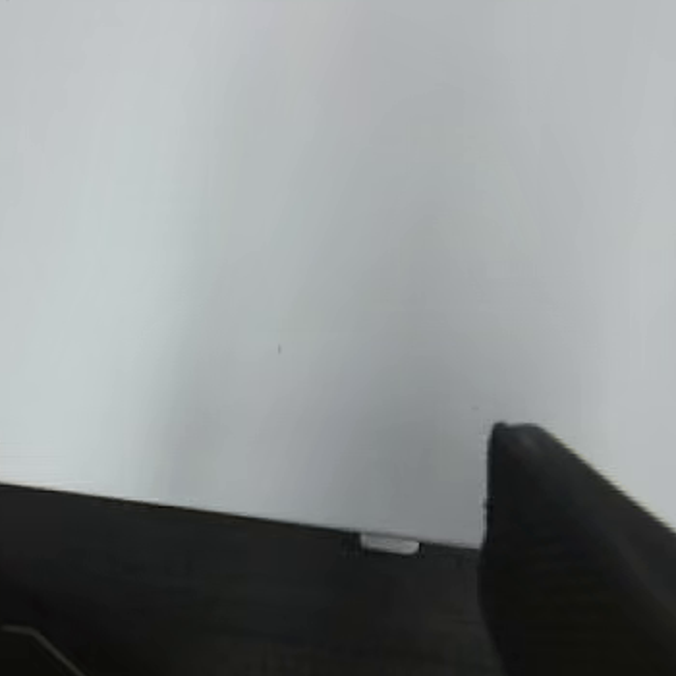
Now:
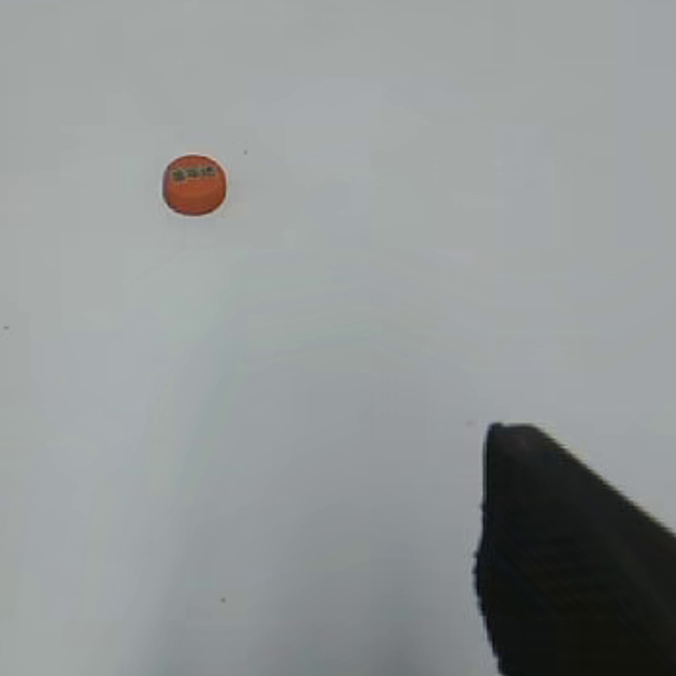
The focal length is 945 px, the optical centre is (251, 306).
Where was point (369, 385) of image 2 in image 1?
[472, 98]
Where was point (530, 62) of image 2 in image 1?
out of view
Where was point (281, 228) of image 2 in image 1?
out of view
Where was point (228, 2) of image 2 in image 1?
out of view
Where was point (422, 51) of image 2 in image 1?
out of view
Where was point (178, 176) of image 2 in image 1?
out of view
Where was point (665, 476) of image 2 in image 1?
out of view
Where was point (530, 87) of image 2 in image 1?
out of view
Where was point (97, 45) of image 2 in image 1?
out of view
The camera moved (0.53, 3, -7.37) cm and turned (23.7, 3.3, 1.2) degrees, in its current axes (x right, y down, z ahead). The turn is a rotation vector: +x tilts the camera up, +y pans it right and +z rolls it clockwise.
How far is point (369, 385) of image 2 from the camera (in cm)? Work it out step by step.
In image 1: (472, 98)
Lens distortion: small
With the camera's turn undone = (472, 98) rotated by (-23.7, -3.3, -1.2) degrees = (413, 491)
Disparity in y = 491 - 385 = 106 px
Pixels from centre = 491 - 306 = 185 px
Depth = (focal length × move down - pixels from centre × move ahead) / disparity = (945 × 3 - 185 × (-7.37)) / 106 = (2835 - (-1363.45)) / 106 = 4198.45 / 106 = 39.6 cm
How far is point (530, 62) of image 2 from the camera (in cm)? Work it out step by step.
In image 1: out of view, so can't triangulate
Depth ≈ 51.9 cm
